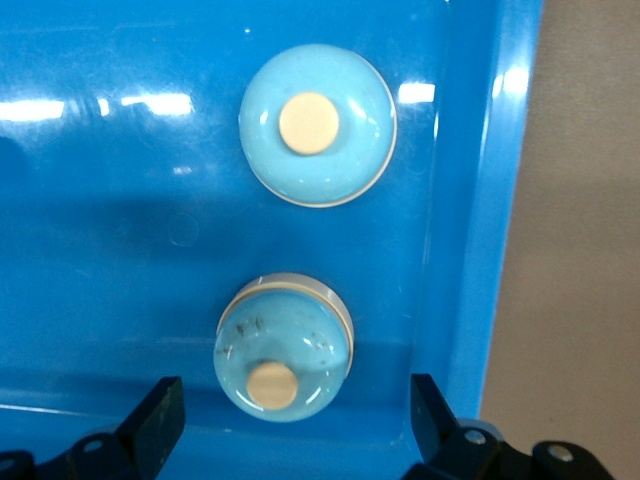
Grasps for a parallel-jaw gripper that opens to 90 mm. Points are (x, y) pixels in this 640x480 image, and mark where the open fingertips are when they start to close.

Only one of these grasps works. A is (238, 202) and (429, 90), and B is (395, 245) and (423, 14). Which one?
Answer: A

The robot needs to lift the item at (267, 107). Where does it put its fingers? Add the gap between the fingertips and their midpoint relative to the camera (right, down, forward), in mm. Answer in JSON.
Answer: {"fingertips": [[255, 205], [392, 45]], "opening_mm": 83, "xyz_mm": [-1, -45, 155]}

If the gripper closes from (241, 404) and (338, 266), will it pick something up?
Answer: Yes

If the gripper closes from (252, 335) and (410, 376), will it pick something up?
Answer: No

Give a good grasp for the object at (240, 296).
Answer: [[198, 306], [370, 366]]

